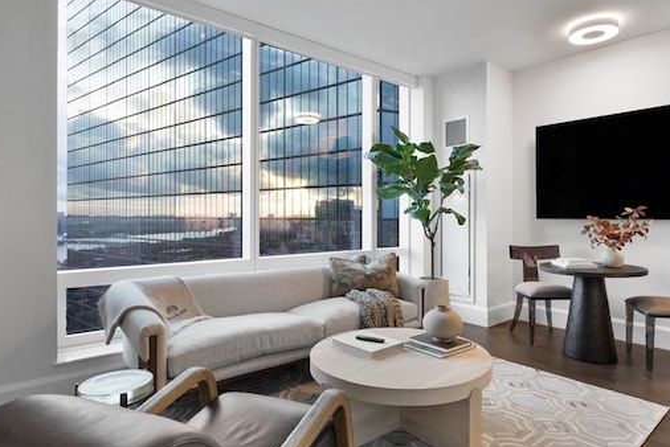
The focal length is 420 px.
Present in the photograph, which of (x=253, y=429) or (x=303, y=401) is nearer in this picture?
(x=253, y=429)

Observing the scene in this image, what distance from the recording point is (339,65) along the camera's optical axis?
428cm

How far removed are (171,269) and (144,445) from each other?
2.80 meters

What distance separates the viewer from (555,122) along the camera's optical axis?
13.8 ft

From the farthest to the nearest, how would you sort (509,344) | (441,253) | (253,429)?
1. (441,253)
2. (509,344)
3. (253,429)

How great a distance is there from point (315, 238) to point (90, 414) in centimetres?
353

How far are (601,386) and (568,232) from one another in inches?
72.5

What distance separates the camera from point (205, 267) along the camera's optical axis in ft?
11.6

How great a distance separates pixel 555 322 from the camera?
13.9 ft

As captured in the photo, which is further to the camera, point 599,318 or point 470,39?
point 470,39

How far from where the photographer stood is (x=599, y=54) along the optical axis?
388 centimetres

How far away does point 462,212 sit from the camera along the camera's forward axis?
14.9 feet

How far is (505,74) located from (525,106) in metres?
0.42

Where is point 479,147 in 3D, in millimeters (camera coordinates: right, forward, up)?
(1529, 4277, 798)

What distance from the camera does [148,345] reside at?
2.17 meters

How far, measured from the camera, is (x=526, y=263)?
4.03 meters

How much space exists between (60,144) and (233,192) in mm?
1298

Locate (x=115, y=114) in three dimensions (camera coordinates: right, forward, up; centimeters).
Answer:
(-166, 331, 83)

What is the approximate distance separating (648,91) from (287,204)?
347cm

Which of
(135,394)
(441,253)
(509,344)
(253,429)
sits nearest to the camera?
(253,429)

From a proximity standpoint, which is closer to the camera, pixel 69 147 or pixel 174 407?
pixel 174 407

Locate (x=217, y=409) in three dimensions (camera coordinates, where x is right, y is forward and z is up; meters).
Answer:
(-0.43, 1.59, -0.70)

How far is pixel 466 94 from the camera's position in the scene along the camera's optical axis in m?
4.51
